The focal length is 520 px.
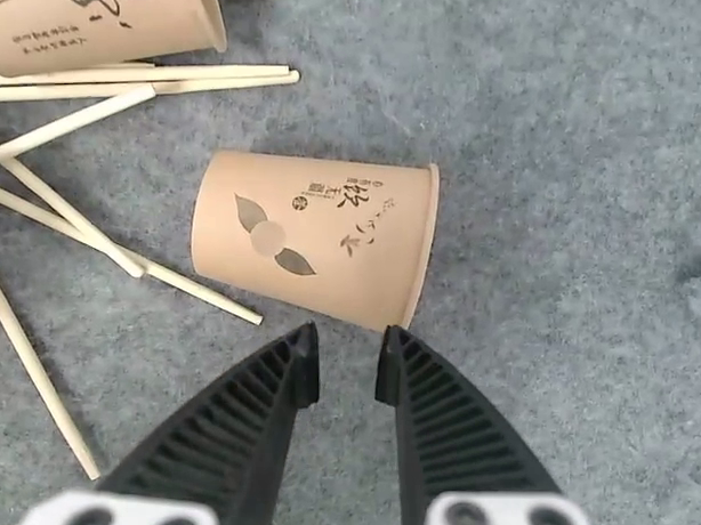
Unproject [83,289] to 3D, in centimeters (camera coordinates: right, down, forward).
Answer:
(-11.9, 1.2, 22.9)

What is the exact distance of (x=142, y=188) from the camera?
0.233 meters

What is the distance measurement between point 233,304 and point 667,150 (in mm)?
233

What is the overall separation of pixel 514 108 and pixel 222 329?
0.585 feet

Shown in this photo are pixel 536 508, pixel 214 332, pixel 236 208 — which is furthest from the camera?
pixel 214 332

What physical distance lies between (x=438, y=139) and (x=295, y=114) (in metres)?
0.071

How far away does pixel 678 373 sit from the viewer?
0.272 m

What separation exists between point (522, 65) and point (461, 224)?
0.279ft

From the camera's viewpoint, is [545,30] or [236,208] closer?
[236,208]

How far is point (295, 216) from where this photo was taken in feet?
0.598

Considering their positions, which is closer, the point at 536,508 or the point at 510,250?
the point at 536,508

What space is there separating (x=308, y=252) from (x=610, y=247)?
0.557 feet

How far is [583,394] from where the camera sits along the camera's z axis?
264 millimetres

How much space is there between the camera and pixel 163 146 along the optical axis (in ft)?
0.769

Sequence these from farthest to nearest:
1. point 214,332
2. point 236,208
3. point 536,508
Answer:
1. point 214,332
2. point 236,208
3. point 536,508

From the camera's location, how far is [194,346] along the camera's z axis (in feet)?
0.774

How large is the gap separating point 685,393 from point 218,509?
0.907 ft

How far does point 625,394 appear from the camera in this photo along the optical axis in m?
0.267

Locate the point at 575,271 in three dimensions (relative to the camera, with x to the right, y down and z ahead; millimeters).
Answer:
(114, 4, 264)

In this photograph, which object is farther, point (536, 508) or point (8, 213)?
point (8, 213)

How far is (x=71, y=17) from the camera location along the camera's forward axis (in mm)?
177

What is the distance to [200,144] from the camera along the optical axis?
0.237 meters

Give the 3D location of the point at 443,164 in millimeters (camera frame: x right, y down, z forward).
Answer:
(46, -48, 254)
